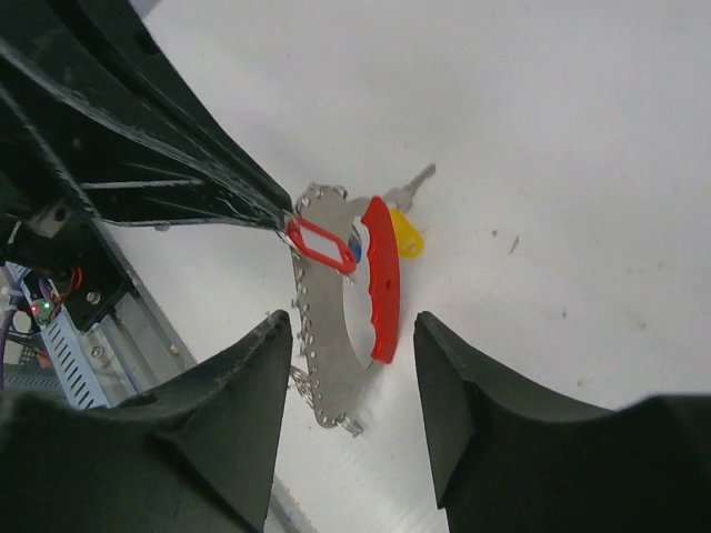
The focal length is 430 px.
Say whether the arm needs to shift left or right to align with the red-tagged key located at (317, 243).
left
Give me the fingertip distance to the yellow tag. Answer in centimetres. Leave out the unit.
18.1
How far in the gripper's pointing direction does the red-tagged key located at (317, 243) lie beyond the fingertips? Answer in centimetres. Leave out the unit.
5.7
